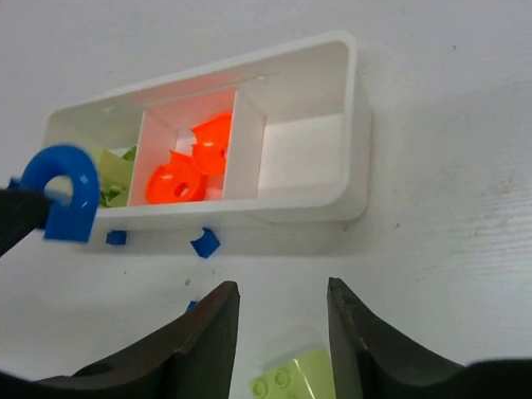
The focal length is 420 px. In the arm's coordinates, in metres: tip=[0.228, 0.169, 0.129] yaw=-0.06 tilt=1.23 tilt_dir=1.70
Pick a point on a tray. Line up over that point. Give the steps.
Tray: at (354, 137)
Where the gripper would land: (379, 318)
Offset right in the image ≈ 0.011 m, ignoring height (the point only appears left of the landing spot because of the viewpoint)
Offset up in the image ≈ 0.087 m
Image right, in the arm's axes = (cos(yaw), sin(yaw)) = (cos(-0.06), sin(-0.06)) = (0.998, -0.060)
Image up, in the arm's axes = (-sin(yaw), cos(yaw)) = (0.060, 0.998)
Move = offset right × image right + offset up × image up = 0.011 × (0.998, -0.060) + 0.087 × (0.060, 0.998) = (0.016, 0.086) m
Target = tip + move = (0.228, 0.169) + (0.016, 0.086) = (0.244, 0.255) m
Length of the move = √(0.016² + 0.086²) = 0.087 m
Already lined up (within 0.02 m)? 0.087 ≥ 0.02, so no
